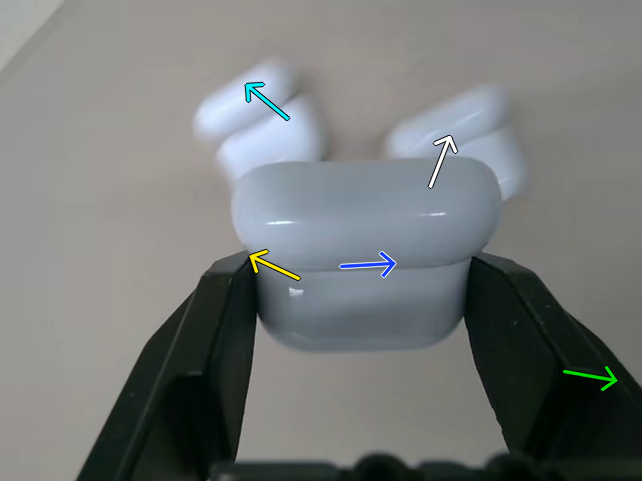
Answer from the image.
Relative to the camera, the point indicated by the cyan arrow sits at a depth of 0.170m.
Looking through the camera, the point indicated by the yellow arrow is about 0.085m away.
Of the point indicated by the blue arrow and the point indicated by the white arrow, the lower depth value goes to the point indicated by the blue arrow.
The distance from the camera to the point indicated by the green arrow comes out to 0.060m.
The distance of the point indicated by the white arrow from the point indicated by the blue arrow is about 0.096m.
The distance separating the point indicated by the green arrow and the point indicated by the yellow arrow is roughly 0.068m.
